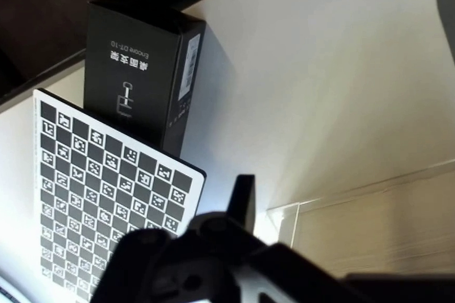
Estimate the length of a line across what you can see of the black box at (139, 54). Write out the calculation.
Actual size: about 12.6 cm
Edge pixels: (124, 131), (149, 3)
Apparent size = sqrt((149 - 124)^2 + (131 - 3)^2) = 130 px
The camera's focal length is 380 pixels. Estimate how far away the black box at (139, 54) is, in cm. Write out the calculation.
Depth = focal length * actual size / apparent size = 380 * 12.6 / 130 = 36.8 cm
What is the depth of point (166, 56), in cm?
34.1
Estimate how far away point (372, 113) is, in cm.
41.1
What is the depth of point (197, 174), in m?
0.360
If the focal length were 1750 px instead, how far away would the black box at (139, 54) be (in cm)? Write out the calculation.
Depth = focal length * actual size / apparent size = 1750 * 12.6 / 130 = 169.6 cm
